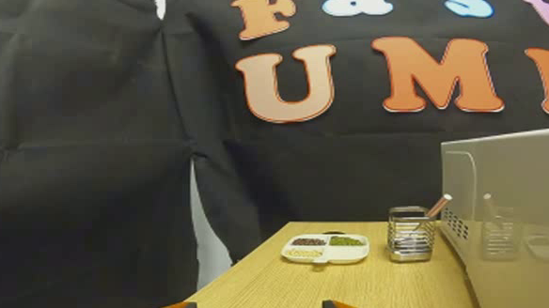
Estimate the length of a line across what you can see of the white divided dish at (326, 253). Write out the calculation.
Physical size ~ 17.7 cm
Edges: (282, 249), (368, 249)
Apparent size = 368 - 282 = 86 px
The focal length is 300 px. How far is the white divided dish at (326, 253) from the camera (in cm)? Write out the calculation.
Depth = focal length * physical size / apparent size = 300 * 17.7 / 86 = 61.7 cm
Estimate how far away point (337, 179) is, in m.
0.962
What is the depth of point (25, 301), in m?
0.529
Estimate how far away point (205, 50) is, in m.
1.066
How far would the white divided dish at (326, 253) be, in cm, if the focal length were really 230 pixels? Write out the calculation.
Depth = focal length * physical size / apparent size = 230 * 17.7 / 86 = 47.3 cm
